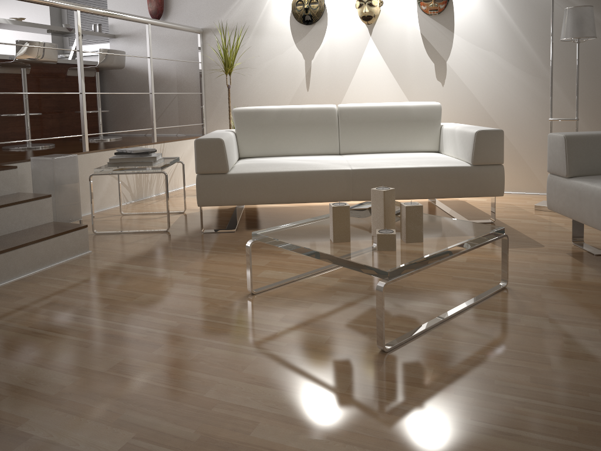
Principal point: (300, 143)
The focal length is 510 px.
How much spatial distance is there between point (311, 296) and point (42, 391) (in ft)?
3.21

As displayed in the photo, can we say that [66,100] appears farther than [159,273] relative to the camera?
Yes

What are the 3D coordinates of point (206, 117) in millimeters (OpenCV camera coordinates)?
(-932, -252, 5085)

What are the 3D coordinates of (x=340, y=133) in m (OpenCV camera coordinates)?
(0.27, -0.07, 3.53)

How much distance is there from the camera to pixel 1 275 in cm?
227

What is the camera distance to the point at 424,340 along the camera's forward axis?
1.64 metres

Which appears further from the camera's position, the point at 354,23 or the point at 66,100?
the point at 66,100

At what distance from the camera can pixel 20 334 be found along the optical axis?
5.80 feet

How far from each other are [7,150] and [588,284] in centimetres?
400

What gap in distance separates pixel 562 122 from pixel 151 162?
2.97 m

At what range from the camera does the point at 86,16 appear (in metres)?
5.76

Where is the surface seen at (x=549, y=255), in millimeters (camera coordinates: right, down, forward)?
(1196, 537, 2468)

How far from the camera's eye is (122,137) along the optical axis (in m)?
5.23

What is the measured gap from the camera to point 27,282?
229 cm

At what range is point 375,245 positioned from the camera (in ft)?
6.04

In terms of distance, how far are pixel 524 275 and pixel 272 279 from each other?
1081 millimetres

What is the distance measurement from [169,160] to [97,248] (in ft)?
2.68

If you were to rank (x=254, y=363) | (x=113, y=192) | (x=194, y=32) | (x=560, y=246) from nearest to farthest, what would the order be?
1. (x=254, y=363)
2. (x=560, y=246)
3. (x=113, y=192)
4. (x=194, y=32)

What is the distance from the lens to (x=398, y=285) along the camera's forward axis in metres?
2.13

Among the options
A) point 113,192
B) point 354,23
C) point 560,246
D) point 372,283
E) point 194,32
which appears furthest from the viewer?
point 194,32

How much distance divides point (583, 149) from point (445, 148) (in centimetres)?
107

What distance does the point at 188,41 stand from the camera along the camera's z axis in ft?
16.7

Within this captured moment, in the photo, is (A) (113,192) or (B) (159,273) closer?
(B) (159,273)
